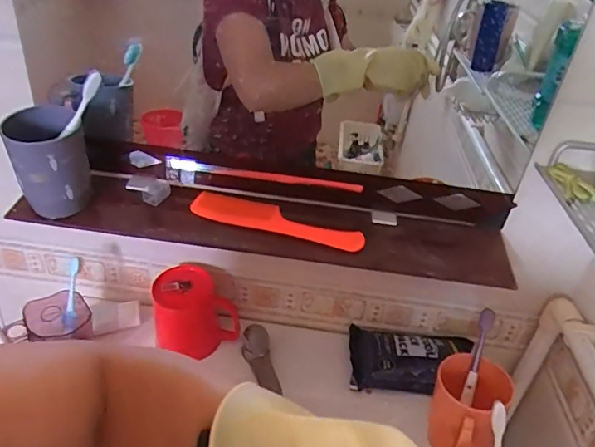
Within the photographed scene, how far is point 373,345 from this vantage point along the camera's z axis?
701 mm

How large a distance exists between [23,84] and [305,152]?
32.90 inches

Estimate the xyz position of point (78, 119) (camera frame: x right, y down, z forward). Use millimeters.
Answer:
(-242, -115, 527)

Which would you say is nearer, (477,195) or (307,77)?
(477,195)

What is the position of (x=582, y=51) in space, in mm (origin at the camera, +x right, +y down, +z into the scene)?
(293, -176, 511)

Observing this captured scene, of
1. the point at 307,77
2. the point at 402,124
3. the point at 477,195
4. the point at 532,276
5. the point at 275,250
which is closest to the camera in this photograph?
the point at 275,250

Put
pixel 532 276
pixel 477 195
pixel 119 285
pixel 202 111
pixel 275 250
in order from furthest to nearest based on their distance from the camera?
pixel 202 111, pixel 119 285, pixel 532 276, pixel 477 195, pixel 275 250

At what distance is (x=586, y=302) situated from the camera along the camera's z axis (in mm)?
650

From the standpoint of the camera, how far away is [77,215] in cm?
57.1

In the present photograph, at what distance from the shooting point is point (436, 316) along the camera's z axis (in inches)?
28.91

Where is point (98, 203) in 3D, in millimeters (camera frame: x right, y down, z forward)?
(-258, -26, 619)

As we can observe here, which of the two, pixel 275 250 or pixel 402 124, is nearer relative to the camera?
pixel 275 250

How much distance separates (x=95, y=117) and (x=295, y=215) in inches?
11.33

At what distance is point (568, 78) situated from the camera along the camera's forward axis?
0.529 metres

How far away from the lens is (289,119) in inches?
42.96

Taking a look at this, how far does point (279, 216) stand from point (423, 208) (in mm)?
185

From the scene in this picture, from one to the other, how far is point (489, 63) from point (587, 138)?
0.476m

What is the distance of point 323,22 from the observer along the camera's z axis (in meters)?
1.195

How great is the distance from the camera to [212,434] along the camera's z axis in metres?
0.271

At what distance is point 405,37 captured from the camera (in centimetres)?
199.0

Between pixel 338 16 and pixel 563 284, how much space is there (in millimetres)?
862

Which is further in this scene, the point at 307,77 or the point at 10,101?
the point at 307,77

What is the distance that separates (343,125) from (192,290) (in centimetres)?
206.5
